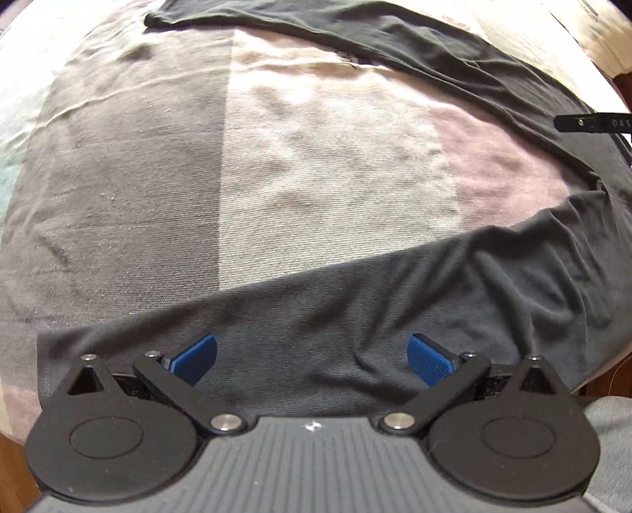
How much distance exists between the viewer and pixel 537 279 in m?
0.191

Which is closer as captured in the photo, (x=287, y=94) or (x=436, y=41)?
(x=287, y=94)

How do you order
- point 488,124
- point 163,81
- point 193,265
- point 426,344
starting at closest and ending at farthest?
1. point 426,344
2. point 193,265
3. point 163,81
4. point 488,124

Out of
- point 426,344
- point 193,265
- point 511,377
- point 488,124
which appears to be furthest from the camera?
point 488,124

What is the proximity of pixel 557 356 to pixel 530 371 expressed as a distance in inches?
7.14

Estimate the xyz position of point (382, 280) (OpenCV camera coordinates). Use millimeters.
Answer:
(43, 9, 177)

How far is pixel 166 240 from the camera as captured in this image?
0.174 meters

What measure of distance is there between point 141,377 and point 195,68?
0.827 feet

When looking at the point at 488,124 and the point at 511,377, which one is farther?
the point at 488,124

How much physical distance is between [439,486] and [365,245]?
15.8cm

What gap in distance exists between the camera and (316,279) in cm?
17.3

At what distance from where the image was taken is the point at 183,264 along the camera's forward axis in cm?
17.3

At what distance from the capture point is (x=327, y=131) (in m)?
0.201

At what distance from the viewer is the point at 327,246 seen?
0.184 metres

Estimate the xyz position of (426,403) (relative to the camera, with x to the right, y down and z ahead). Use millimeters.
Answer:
(29, 35, 65)

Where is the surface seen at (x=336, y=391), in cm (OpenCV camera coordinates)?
(1.4, 7.4, 16.3)

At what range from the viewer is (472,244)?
18.6 centimetres

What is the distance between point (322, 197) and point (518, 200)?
17.9 cm

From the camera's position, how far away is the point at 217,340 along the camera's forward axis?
16.4cm

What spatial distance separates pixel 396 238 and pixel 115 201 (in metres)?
0.202

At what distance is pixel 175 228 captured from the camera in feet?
0.579

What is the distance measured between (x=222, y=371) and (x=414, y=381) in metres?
0.117
